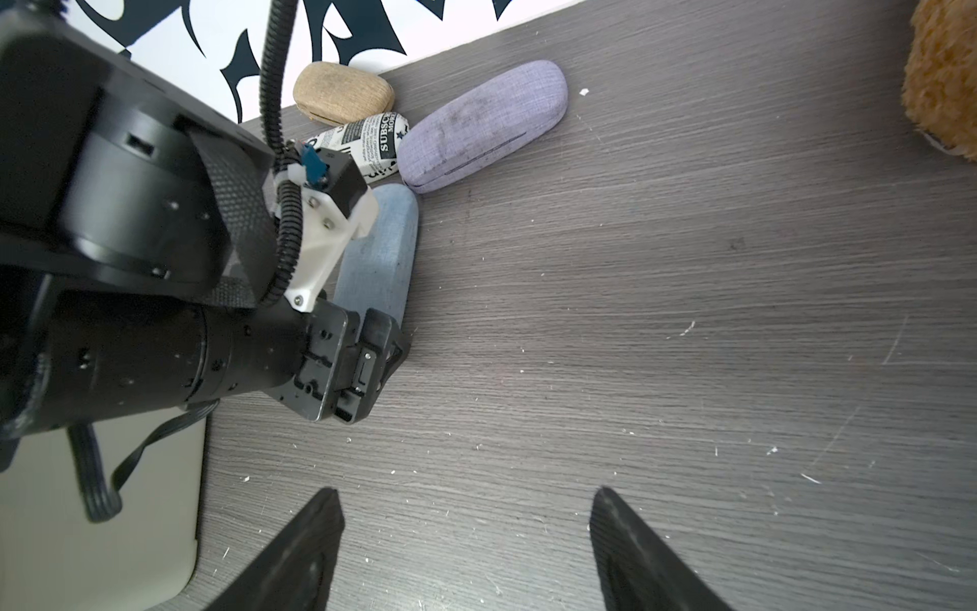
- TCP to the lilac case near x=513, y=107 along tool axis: 262 mm
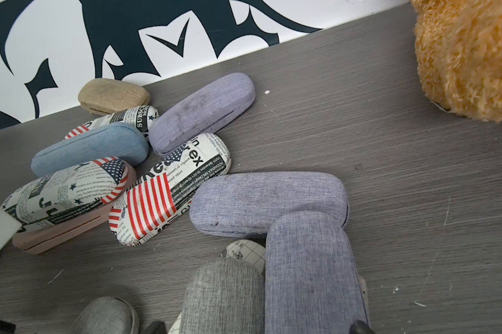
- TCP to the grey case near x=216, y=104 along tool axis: 273 mm
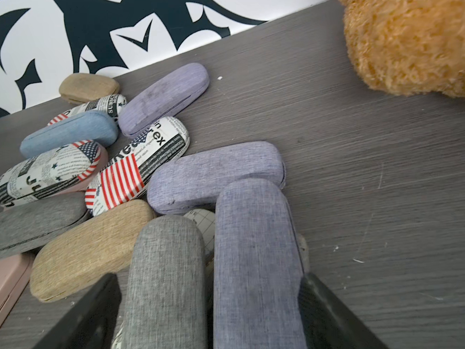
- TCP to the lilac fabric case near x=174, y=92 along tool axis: 289 mm
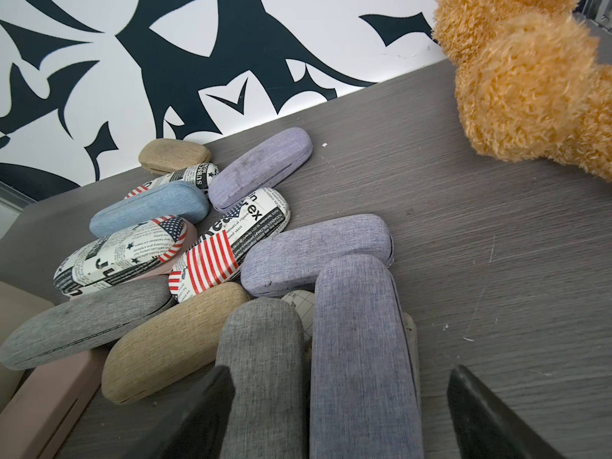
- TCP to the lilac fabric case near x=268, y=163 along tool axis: 279 mm
